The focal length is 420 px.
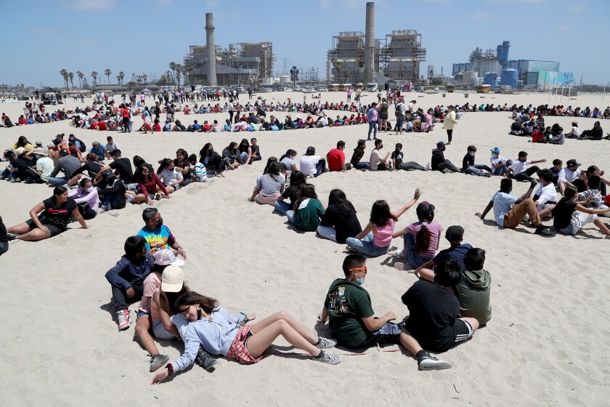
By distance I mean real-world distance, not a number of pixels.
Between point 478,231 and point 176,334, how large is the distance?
17.5 feet

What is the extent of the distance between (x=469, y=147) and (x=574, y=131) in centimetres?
975

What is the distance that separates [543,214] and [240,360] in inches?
244

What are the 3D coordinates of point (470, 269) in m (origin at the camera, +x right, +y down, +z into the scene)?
(1.73, 0.69, 4.43)

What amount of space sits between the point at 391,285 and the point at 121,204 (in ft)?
18.7

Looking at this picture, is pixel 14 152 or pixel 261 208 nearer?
pixel 261 208

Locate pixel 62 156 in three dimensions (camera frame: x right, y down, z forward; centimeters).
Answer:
(-634, -123, 1111)

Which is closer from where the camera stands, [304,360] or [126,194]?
[304,360]

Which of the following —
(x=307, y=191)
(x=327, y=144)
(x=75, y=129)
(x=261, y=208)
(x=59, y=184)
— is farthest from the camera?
(x=75, y=129)

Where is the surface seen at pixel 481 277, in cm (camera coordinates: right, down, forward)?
(182, 76, 436)

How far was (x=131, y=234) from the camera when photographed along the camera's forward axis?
705cm

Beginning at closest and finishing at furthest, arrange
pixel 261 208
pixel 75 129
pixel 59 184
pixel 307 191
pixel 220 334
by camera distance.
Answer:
pixel 220 334
pixel 307 191
pixel 261 208
pixel 59 184
pixel 75 129

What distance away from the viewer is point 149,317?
167 inches

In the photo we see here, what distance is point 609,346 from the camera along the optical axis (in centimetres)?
419

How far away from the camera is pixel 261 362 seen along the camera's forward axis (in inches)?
156

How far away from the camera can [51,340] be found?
411 centimetres

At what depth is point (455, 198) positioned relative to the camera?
9070 mm

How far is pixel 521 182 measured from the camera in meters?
10.1

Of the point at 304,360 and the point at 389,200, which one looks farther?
the point at 389,200

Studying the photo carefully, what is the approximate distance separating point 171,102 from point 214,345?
1548 inches

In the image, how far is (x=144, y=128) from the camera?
839 inches

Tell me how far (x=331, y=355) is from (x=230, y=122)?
20.8 m

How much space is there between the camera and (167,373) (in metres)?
3.57
